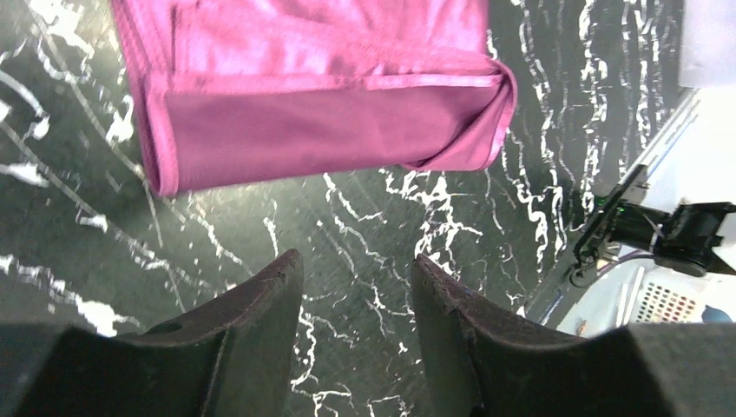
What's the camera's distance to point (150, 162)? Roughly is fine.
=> 19 cm
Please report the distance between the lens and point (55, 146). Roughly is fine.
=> 16 cm
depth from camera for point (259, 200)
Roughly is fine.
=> 23 cm
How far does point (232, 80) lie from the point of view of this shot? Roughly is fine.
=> 20 cm
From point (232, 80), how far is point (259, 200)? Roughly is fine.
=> 7 cm
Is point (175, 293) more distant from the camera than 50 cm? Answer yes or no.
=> No
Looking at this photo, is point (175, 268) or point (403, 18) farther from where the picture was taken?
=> Point (403, 18)
